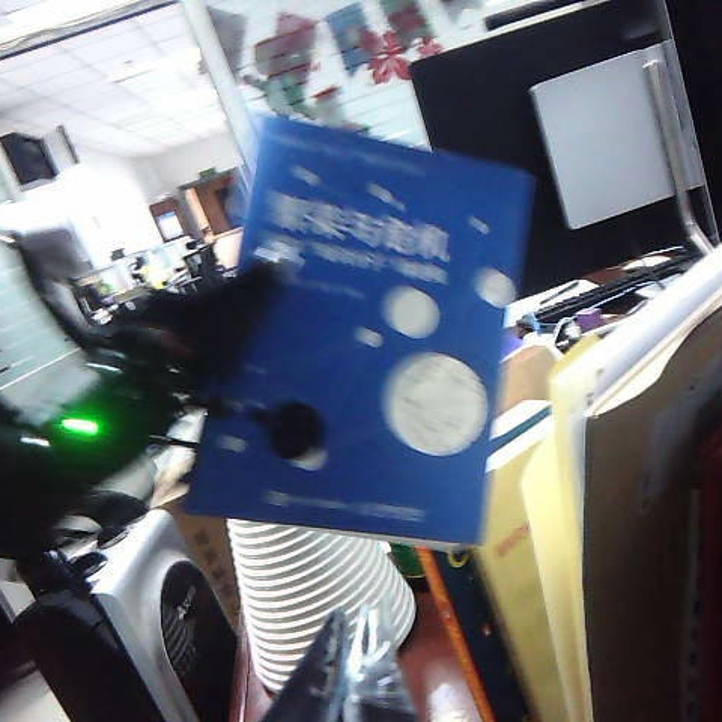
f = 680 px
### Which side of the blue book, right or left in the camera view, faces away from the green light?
right

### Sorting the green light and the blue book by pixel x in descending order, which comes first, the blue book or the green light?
the blue book

